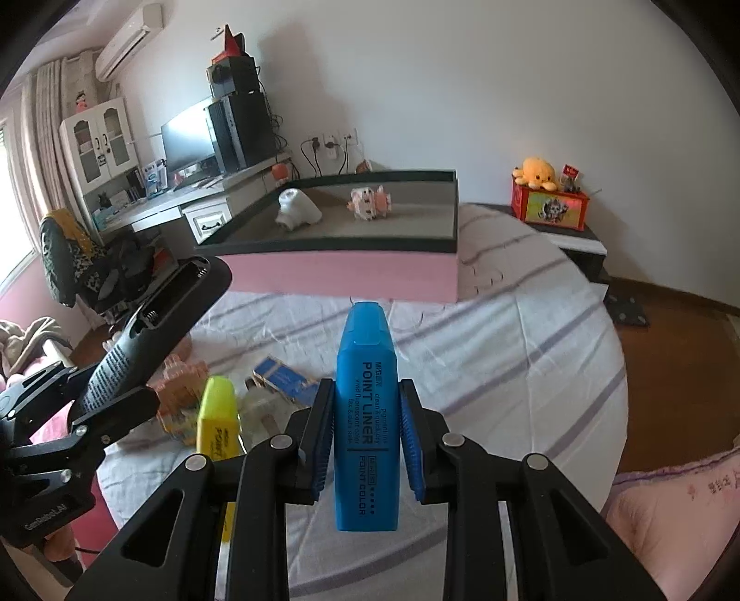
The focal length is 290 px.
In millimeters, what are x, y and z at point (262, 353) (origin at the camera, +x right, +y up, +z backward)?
(-79, -29, -209)

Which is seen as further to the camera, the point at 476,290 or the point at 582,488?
the point at 476,290

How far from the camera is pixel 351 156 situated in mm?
1184

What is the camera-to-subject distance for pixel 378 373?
107 mm

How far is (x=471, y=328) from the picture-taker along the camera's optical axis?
0.644 feet

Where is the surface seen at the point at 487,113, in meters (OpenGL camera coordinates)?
(0.510, 0.844, -0.882)

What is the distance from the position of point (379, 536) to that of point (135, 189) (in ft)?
8.457

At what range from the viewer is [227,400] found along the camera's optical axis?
14.4cm

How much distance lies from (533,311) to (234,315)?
10.36 inches

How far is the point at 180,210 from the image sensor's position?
0.991 metres

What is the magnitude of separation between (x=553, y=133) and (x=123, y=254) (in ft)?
8.374

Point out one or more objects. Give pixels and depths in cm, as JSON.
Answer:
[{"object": "striped sheet", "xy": [509, 352], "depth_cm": 17.4}, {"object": "blue highlighter", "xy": [368, 416], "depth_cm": 9.7}, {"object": "yellow highlighter", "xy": [218, 416], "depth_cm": 13.3}]

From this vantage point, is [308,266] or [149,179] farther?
[149,179]

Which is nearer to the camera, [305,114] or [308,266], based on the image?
[308,266]

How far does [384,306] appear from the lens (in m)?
0.231

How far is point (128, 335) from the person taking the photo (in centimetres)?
11.5

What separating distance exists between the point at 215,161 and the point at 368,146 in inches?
33.83

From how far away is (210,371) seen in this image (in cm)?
20.1
